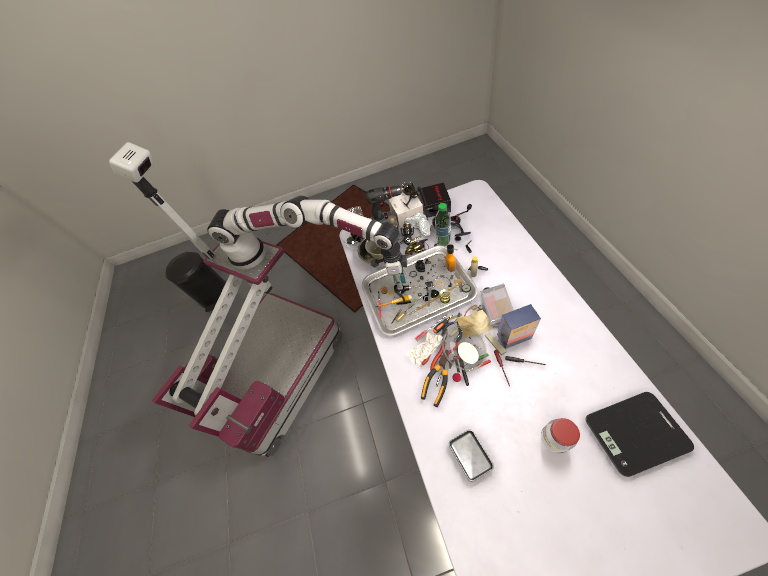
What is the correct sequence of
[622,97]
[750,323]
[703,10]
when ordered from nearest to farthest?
1. [703,10]
2. [750,323]
3. [622,97]

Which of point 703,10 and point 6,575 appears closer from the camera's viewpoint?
point 703,10

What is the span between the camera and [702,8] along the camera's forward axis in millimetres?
1209

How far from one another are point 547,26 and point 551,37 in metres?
0.067

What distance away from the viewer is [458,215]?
4.741 ft

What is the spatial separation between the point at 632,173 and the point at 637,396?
4.264 feet

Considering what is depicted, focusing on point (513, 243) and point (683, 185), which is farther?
point (683, 185)

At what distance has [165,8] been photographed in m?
1.772

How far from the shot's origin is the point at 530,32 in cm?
206.5

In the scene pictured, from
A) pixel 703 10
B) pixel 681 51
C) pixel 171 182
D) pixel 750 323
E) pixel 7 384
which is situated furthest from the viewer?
pixel 171 182

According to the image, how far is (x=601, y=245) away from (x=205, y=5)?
269.2cm

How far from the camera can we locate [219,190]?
2.652 meters

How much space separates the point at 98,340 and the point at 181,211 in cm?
113.0

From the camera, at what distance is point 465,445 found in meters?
1.005

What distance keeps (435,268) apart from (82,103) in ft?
7.602

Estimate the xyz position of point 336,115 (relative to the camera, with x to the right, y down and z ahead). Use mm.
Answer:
(-355, -1288, 2483)

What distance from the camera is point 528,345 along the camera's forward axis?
3.746 feet

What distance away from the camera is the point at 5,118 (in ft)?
6.279

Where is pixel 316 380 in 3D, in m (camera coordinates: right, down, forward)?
(-0.393, 0.539, 1.938)

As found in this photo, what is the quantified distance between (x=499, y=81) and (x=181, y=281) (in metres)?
2.714

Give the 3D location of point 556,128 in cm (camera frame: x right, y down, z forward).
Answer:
(111.4, -103.0, 214.8)

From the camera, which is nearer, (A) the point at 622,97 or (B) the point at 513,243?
(B) the point at 513,243

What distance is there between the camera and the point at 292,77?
2.203 meters
